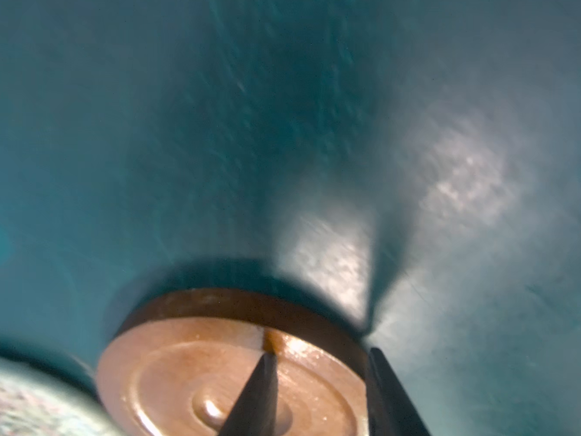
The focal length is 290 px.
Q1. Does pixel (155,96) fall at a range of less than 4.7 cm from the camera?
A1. no

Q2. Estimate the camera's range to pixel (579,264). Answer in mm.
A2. Looks like 75 mm.

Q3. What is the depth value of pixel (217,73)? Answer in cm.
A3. Its depth is about 6.6 cm.

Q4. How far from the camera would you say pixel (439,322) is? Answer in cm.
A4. Looks like 9.4 cm.

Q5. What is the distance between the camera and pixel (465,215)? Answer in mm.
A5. Approximately 73 mm.

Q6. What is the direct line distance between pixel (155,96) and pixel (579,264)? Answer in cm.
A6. Somewhere around 11.9 cm.

